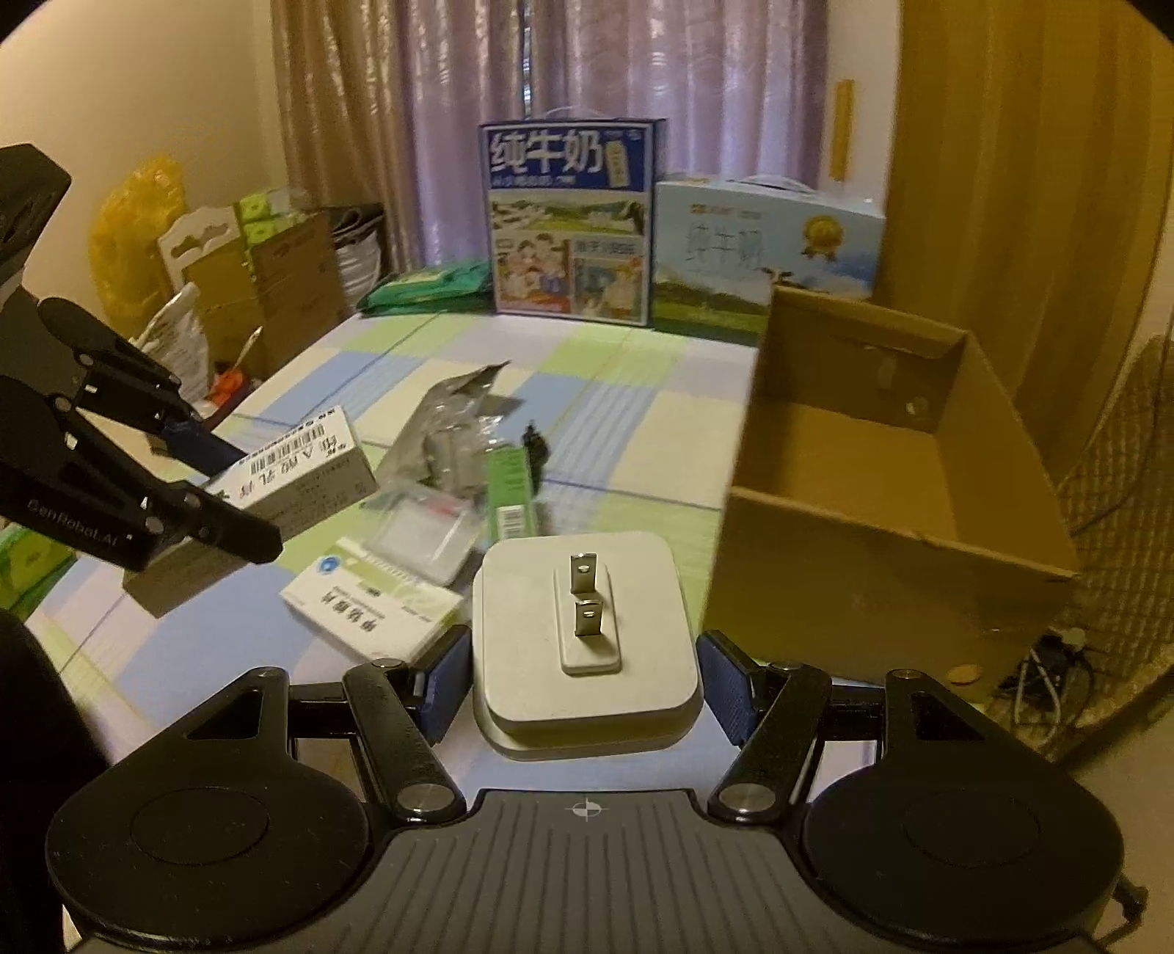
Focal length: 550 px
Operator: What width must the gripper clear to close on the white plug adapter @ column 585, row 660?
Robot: Around 5.1 cm, I'd say.
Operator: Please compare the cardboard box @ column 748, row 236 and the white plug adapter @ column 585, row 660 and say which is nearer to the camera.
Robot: I'd say the white plug adapter.
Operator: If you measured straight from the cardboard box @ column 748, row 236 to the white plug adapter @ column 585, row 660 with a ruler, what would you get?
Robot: 60.4 cm
